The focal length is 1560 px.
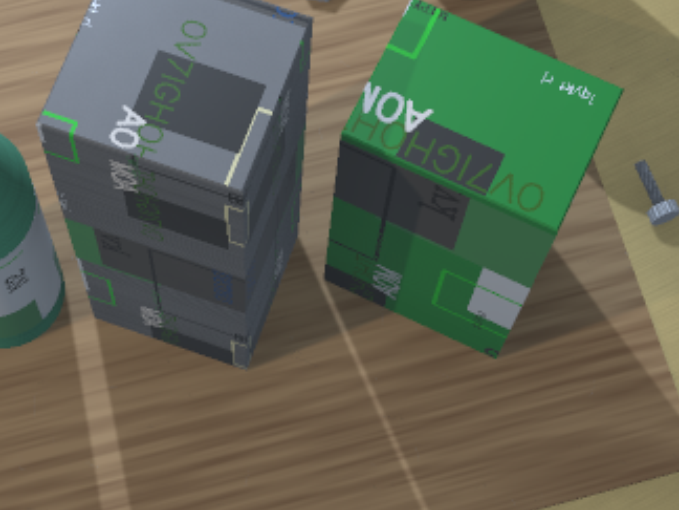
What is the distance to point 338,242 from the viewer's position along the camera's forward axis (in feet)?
2.207

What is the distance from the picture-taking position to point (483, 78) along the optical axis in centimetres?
58.8

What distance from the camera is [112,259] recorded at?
624 millimetres

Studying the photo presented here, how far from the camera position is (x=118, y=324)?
70.5cm

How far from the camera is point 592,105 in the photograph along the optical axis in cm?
58.6

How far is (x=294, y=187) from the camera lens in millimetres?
653

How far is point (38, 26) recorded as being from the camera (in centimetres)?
76.2
